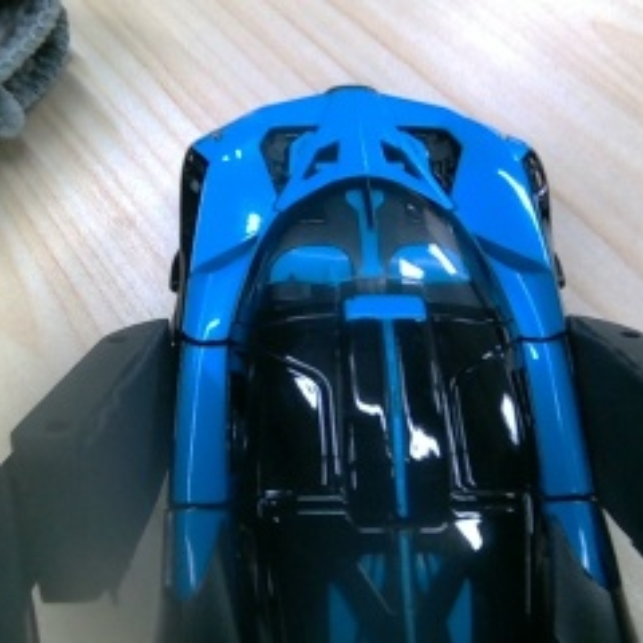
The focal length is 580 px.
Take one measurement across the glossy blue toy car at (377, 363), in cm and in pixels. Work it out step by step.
True span ≈ 5.3 cm
Edges: (180, 363), (566, 363)
Apparent span = 566 - 180 = 386 px
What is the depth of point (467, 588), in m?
0.07
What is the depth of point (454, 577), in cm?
6.9
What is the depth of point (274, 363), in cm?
7.1
